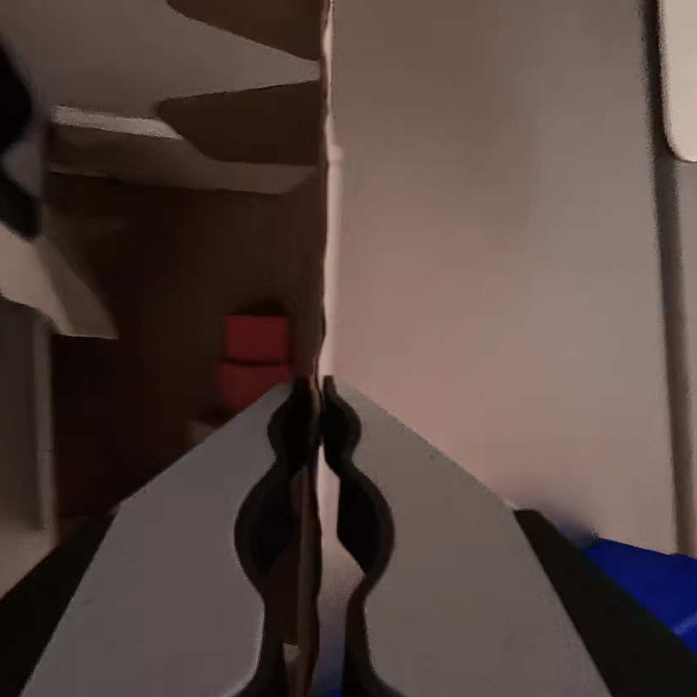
- estimated depth of the surface at [584, 611]: 8 centimetres
- the surface at [298, 43] ↔ the red cubes at pixel [255, 353] distance: 15 centimetres
- Distance (the upright lid at pixel [260, 4], the surface at [616, 80]): 34 centimetres
- the surface at [538, 553] range from camera: 9 centimetres
- camera-nearest of the red cubes at pixel [255, 353] and the upright lid at pixel [260, 4]: The upright lid
